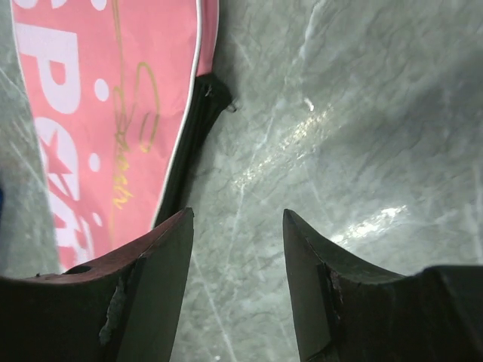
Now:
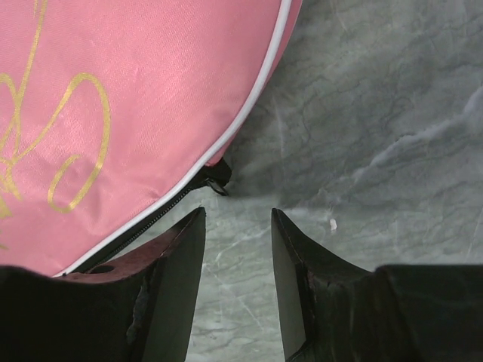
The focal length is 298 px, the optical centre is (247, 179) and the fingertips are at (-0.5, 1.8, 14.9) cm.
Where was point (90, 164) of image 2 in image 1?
[154, 114]
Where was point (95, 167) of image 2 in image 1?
[156, 115]
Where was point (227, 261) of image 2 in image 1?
[255, 175]
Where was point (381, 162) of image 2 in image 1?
[311, 33]
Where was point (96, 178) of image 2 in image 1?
[158, 121]
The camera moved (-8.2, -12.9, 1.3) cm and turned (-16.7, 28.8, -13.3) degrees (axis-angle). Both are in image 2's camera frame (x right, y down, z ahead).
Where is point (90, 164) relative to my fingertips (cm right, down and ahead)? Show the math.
Same point in image 1: (154, 114)
Lens distortion: small
With the camera's turn undone = (154, 114) rotated by (16.7, -28.8, 13.3) degrees = (-55, -94)
Shift in y = -94 - 164 = -258 px
Pixels from centre = -94 - 179 = -273 px
Depth = (focal length * move down - pixels from centre * move ahead) / shift = (298 * (-12.9) - (-273) * 1.3) / (-258) = (-3844.2 - (-354.9)) / (-258) = -3489.3 / (-258) = 13.5 cm
Right of the camera = (x - centre x) * depth / focal length = (90 - 247) * 13.5 / 298 = -7.1 cm
Down from the camera = (y - centre y) * depth / focal length = (164 - 179) * 13.5 / 298 = -0.7 cm
Offset = (right, down, depth) - fingertips = (-7.1, -0.7, 13.5) - (-0.5, 1.8, 14.9) = (-6.6, -2.5, -1.4) cm
If I closed now, would that point be between the fingertips? no
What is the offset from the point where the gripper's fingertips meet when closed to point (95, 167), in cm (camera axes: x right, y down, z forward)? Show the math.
Same point in image 1: (156, 115)
Lens distortion: small
With the camera's turn undone = (156, 115) rotated by (16.7, -28.8, 13.3) degrees = (-51, -90)
Shift in y = -90 - 167 = -257 px
Pixels from centre = -90 - 179 = -269 px
Depth = (focal length * move down - pixels from centre * move ahead) / shift = (298 * (-12.9) - (-269) * 1.3) / (-257) = (-3844.2 - (-349.7)) / (-257) = -3494.5 / (-257) = 13.6 cm
Right of the camera = (x - centre x) * depth / focal length = (95 - 247) * 13.6 / 298 = -6.9 cm
Down from the camera = (y - centre y) * depth / focal length = (167 - 179) * 13.6 / 298 = -0.5 cm
Offset = (right, down, depth) - fingertips = (-6.9, -0.5, 13.6) - (-0.5, 1.8, 14.9) = (-6.4, -2.3, -1.3) cm
If I closed now, would that point be between the fingertips? no
